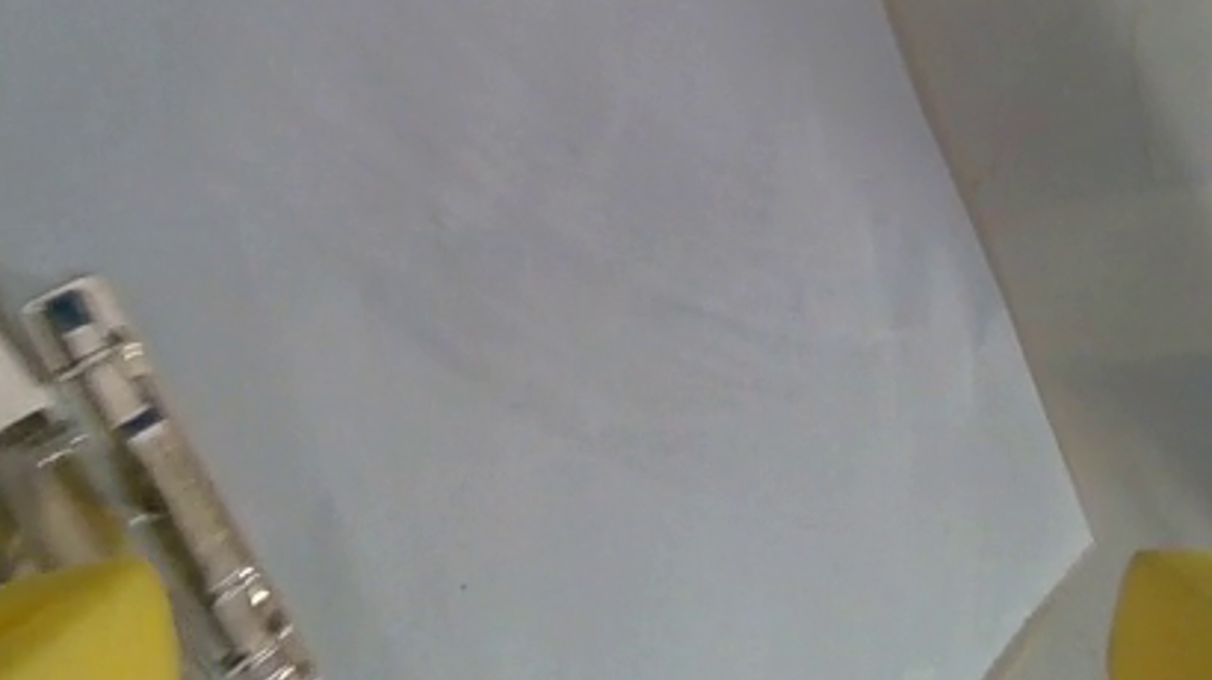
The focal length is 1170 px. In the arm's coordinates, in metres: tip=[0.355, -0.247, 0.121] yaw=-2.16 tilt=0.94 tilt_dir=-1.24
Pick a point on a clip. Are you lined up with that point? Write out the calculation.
Clip: pixel (119, 480)
Spot straight below the gripper: (193, 558)
Offset right in the picture ≈ -0.012 m
Offset up in the picture ≈ 0.011 m
Picture right, in the arm's axes = (cos(yaw), sin(yaw)) = (cos(-2.16), sin(-2.16)) = (-0.556, -0.831)
Picture up, in the arm's axes = (-sin(yaw), cos(yaw)) = (0.831, -0.556)
Move = offset right × picture right + offset up × picture up = -0.012 × (-0.556, -0.831) + 0.011 × (0.831, -0.556) = (0.016, 0.004) m
Goal = tip + move = (0.355, -0.247) + (0.016, 0.004) = (0.371, -0.243) m
Length of the move = √(0.016² + 0.004²) = 0.016 m
Lined up (within 0.02 m)? 0.016 < 0.02, so yes
